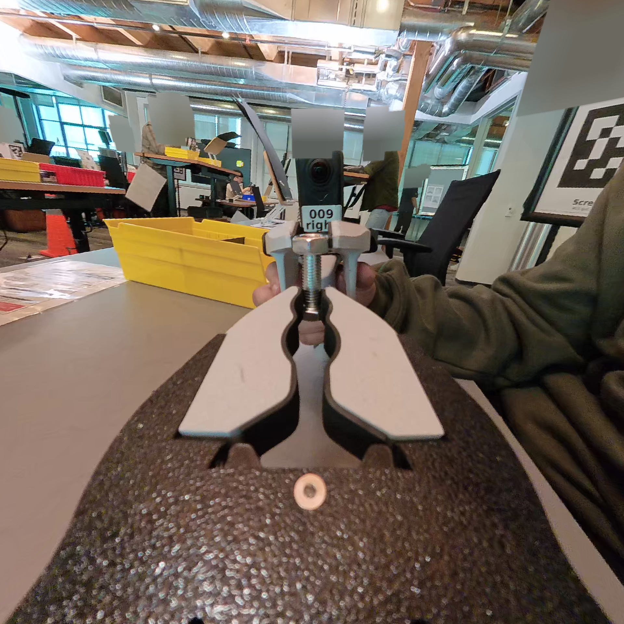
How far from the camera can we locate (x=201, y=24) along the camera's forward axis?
3030mm

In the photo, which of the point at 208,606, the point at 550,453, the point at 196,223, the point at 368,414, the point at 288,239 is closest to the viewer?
the point at 208,606

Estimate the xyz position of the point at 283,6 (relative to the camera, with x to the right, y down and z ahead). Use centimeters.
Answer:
(-30.5, -324.6, 278.0)

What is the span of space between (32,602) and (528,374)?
1.223 ft

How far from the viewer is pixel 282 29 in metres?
2.967

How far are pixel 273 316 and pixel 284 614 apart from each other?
0.259 ft

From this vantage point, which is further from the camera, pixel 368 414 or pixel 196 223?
pixel 196 223

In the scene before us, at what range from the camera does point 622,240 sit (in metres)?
0.230

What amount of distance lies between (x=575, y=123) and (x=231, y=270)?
0.818 m

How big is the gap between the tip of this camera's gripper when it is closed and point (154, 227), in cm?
51.0

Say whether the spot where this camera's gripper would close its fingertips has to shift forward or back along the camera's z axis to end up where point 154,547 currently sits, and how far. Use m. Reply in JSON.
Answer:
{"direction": "back", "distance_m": 0.101}

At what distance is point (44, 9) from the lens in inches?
124.17

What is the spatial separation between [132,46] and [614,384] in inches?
302.18

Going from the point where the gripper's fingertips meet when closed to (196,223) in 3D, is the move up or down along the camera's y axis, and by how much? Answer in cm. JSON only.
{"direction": "up", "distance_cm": 19.5}

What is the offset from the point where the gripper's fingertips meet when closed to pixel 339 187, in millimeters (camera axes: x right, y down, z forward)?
(27, -109, 107)

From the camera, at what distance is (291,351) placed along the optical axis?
0.104 m

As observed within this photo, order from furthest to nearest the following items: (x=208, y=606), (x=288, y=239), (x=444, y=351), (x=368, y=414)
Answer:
(x=444, y=351) > (x=288, y=239) > (x=368, y=414) > (x=208, y=606)

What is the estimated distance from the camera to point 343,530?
0.044 metres

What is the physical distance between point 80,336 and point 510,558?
0.389 m

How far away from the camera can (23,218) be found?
346.0cm

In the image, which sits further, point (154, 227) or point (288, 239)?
point (154, 227)

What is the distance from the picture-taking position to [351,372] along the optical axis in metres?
0.079

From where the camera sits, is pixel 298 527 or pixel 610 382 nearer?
pixel 298 527

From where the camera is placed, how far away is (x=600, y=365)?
252mm

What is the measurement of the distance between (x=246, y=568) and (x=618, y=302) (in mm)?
349

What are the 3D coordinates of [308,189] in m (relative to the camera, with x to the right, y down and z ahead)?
(-0.003, -0.118, 0.252)

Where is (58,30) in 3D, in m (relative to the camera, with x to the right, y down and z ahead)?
(-4.598, -5.098, 4.739)
